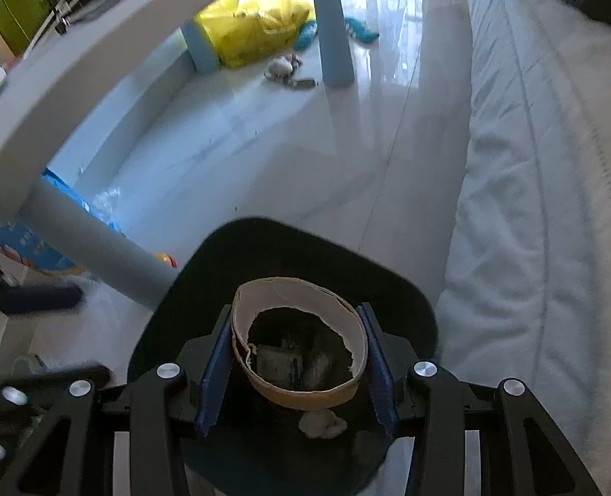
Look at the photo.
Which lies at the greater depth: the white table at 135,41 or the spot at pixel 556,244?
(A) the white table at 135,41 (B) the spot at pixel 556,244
(A) the white table at 135,41
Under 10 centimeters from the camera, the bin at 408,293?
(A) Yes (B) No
(B) No
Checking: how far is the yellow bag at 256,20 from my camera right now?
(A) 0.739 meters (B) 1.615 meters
(A) 0.739 meters
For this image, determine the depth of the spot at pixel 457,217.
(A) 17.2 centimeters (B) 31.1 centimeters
(B) 31.1 centimeters
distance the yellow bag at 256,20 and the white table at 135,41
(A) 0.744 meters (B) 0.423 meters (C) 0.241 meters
(A) 0.744 meters
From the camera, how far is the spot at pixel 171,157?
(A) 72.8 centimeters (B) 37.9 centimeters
(A) 72.8 centimeters
